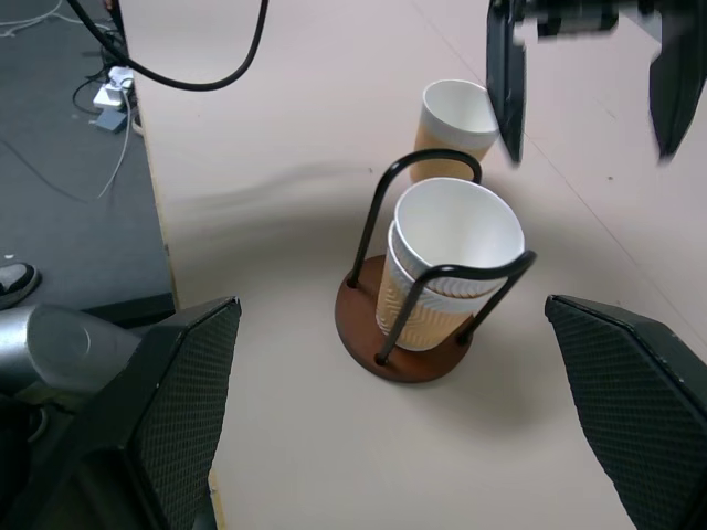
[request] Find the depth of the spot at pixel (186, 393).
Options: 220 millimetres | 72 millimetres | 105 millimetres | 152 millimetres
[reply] 72 millimetres
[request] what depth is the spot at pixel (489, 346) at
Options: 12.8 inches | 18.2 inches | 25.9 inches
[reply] 12.8 inches
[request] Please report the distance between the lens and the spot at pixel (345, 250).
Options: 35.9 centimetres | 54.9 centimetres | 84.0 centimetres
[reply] 35.9 centimetres
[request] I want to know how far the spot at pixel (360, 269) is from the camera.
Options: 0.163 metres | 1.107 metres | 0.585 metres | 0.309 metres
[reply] 0.309 metres
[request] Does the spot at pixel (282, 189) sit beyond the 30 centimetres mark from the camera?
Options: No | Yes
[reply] Yes
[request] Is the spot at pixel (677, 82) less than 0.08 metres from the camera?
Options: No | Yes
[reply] No
